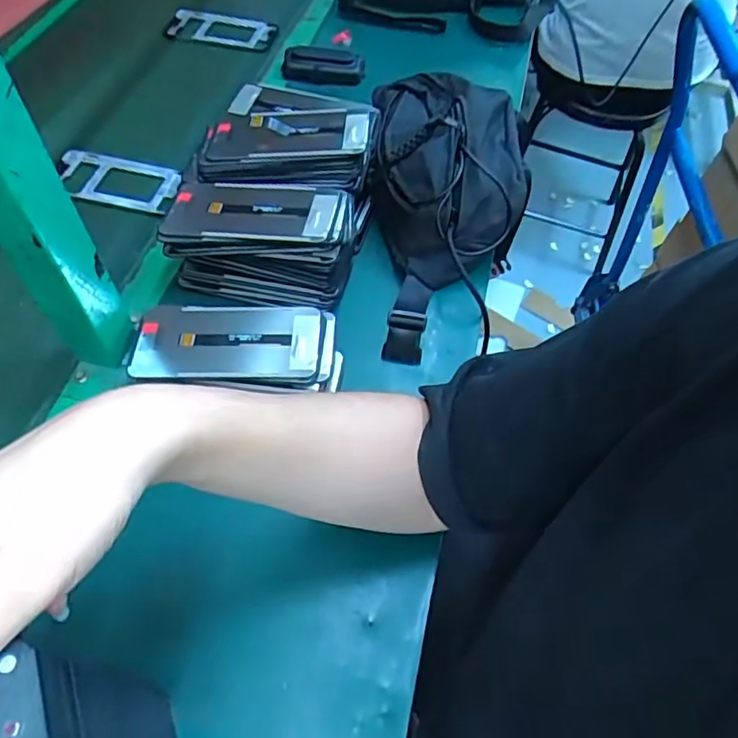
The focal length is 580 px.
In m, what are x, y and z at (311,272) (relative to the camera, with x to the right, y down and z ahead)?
(-0.053, -0.089, 0.542)

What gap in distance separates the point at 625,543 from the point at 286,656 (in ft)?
0.830

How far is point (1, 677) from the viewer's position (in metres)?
0.216

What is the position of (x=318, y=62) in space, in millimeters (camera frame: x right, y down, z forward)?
(-67, -410, 782)

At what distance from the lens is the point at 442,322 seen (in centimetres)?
57.6

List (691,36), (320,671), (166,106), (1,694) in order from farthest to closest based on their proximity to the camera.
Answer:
(166,106) → (691,36) → (320,671) → (1,694)

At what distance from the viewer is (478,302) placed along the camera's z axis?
586 mm

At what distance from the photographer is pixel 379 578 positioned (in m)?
0.437

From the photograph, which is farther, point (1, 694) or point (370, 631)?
point (370, 631)

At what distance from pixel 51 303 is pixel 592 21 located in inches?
50.44

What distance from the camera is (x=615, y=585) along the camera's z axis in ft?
0.906

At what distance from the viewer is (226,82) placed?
94.0 cm

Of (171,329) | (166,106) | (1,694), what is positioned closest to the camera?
(1,694)

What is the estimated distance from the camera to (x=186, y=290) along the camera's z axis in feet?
1.894

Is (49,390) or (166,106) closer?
(49,390)

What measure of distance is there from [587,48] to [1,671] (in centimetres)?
139.3

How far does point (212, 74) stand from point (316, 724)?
0.913 meters

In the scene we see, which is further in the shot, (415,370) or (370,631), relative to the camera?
(415,370)

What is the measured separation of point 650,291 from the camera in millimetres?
290

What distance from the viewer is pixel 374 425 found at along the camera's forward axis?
13.98 inches

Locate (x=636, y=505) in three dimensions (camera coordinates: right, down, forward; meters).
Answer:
(0.121, 0.062, 0.266)

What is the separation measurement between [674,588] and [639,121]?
1.453 meters

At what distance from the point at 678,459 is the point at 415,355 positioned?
31.4 centimetres
